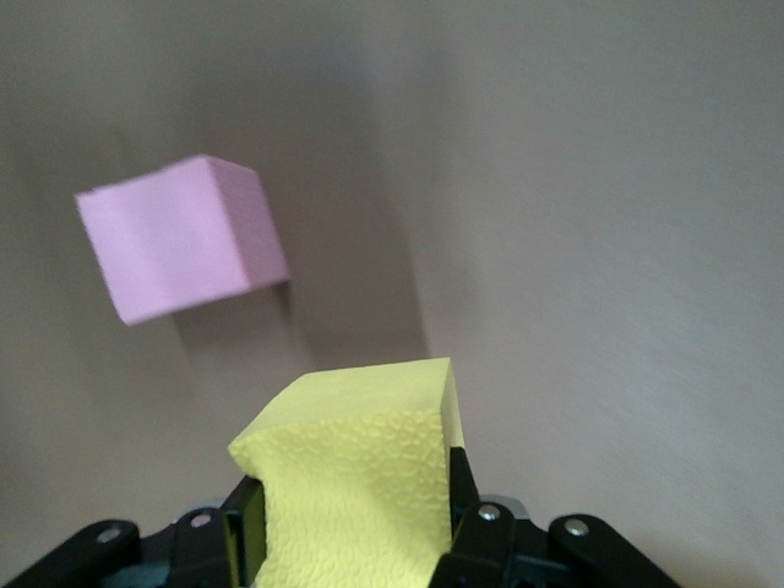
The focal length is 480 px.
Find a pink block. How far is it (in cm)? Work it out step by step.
Position in the image: (184, 238)
Edge pixels: (99, 264), (268, 209)
Size in the image = sqrt((268 - 99)^2 + (264 - 209)^2) = 178 px
Physical size ≈ 8.1 cm
Depth = focal length * physical size / size in the image = 480 * 8.1 / 178 = 21.8 cm
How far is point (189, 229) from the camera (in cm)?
19.8
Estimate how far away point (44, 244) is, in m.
0.290
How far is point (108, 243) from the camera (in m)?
0.204
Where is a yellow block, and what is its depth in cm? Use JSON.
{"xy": [354, 478], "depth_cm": 12.9}
